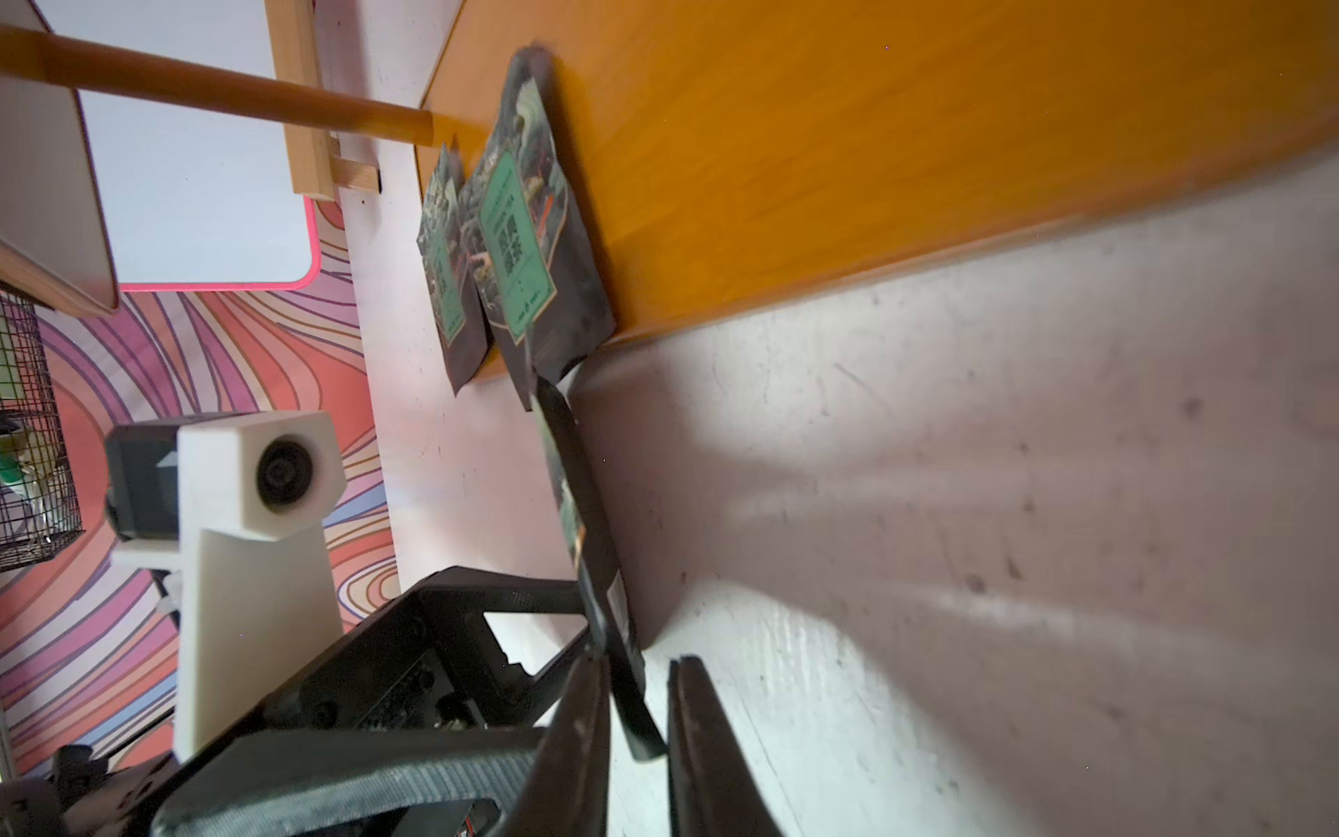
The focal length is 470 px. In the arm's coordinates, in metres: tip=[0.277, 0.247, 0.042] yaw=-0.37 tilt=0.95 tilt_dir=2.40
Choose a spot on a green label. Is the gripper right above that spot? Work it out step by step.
Green label: pixel (527, 291)
Where the gripper would land: (756, 626)
Gap right in the image ≈ -0.083 m
Gap up in the image ≈ 0.078 m
Image right, in the arm's axes = (cos(yaw), sin(yaw)) = (cos(-0.37), sin(-0.37)) = (0.932, -0.362)
Image up, in the arm's axes = (-sin(yaw), cos(yaw)) = (0.362, 0.932)
Move = gap right · image right + gap up · image up = -0.083 · (0.932, -0.362) + 0.078 · (0.362, 0.932) = (-0.049, 0.103) m
New position = tip + move = (0.277, 0.247) + (-0.049, 0.103) = (0.228, 0.350) m
Length of the move = √((-0.049)² + 0.103²) = 0.114 m
Lined up (within 0.02 m)? 0.114 ≥ 0.02, so no
